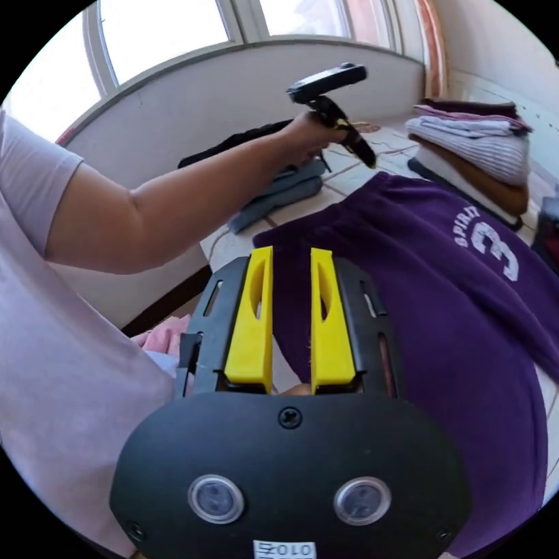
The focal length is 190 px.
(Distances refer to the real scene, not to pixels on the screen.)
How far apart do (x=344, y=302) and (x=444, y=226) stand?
0.328 m

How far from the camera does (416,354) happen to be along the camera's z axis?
0.170 meters

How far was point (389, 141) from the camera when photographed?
0.567 m

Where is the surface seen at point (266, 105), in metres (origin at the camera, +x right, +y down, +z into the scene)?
(-0.077, -0.770, 0.642)

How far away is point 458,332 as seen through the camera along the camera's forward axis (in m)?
0.165

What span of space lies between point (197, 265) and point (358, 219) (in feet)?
3.305

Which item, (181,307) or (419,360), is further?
(181,307)

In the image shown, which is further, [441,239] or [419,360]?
[441,239]

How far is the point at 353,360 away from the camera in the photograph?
6.4cm

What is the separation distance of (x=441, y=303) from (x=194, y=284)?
121.5cm

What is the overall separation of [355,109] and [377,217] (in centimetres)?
103.1

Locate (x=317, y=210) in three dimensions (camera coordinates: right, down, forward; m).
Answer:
(0.082, -0.152, 0.401)

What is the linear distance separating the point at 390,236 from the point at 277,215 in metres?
0.250

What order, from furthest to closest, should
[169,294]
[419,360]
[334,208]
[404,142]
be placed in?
[169,294] > [404,142] > [334,208] > [419,360]

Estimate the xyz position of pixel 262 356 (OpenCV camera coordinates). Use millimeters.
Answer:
(-7, 28, 67)

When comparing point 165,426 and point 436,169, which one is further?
point 436,169

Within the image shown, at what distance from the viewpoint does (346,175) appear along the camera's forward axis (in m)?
0.475

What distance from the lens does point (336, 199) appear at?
1.350ft

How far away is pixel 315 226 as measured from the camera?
330mm

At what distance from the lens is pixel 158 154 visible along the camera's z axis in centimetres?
58.6

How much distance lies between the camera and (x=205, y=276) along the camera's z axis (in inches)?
45.40

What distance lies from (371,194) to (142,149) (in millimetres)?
824

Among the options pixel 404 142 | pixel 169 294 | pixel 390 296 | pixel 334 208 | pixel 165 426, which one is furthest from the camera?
pixel 169 294
